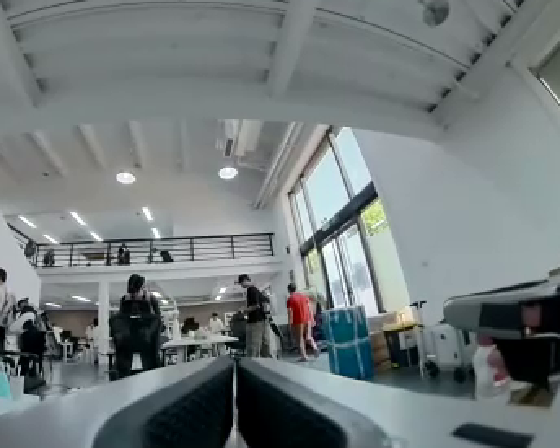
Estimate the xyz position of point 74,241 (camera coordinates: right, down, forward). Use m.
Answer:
(-5.988, 0.484, 5.648)

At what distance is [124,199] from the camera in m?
6.077

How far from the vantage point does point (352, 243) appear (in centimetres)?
506.6

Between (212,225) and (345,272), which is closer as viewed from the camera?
(345,272)

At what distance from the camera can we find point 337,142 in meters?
5.279

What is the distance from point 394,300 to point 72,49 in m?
5.050

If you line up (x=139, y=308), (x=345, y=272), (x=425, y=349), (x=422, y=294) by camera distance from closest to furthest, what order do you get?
(x=139, y=308), (x=425, y=349), (x=422, y=294), (x=345, y=272)

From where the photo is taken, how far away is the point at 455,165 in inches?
101.63

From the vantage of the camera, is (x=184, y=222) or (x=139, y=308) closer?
(x=139, y=308)

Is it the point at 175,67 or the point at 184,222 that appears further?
the point at 184,222

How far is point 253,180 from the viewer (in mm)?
7576

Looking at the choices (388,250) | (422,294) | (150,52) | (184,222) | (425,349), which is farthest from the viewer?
(184,222)

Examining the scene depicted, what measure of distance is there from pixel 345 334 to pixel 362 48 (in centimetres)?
308.9

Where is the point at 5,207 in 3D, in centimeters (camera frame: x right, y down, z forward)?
(-804.8, -61.5, 458.6)

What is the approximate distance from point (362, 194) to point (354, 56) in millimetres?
2926

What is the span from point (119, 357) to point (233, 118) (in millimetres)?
2479

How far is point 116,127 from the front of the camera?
486.5 centimetres

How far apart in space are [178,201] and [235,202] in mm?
1690

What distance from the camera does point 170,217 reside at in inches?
261.15

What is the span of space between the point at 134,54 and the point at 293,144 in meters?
4.993

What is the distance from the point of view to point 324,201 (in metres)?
5.954

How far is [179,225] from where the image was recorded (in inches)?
256.60

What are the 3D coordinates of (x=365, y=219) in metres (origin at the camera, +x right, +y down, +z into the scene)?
(1.625, -0.098, 4.677)
